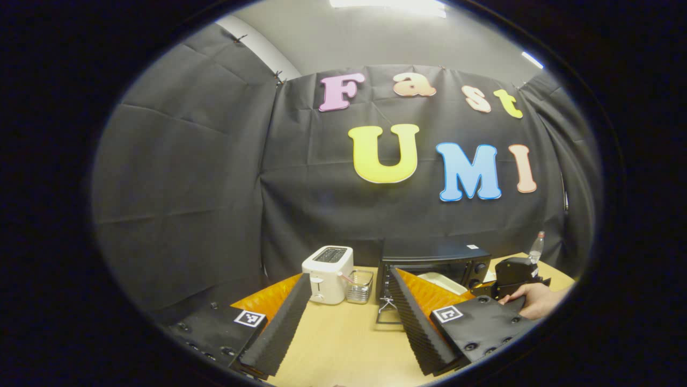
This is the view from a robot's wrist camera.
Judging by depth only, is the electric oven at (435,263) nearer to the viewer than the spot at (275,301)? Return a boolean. False
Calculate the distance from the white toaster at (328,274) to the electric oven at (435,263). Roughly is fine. Roughly 13 inches
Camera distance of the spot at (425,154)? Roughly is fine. Roughly 30 inches
